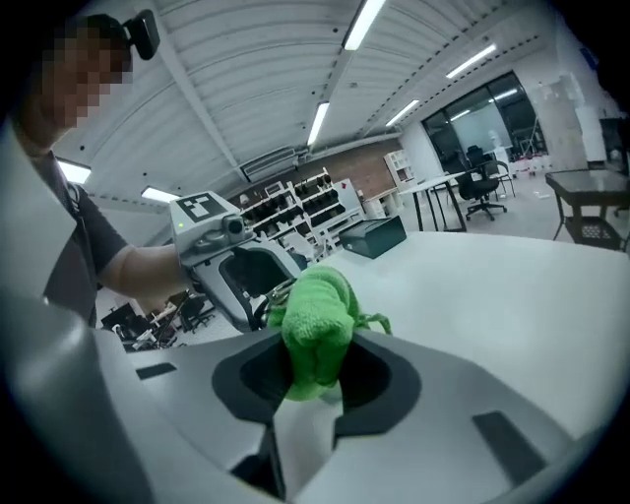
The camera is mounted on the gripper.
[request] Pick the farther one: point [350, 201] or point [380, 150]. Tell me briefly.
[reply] Point [380, 150] is farther.
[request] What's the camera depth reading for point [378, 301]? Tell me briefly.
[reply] Estimated at 0.26 m.
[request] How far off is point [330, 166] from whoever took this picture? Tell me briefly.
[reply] That's 4.11 m.
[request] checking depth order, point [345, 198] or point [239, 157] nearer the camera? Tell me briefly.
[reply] Should be point [239, 157].
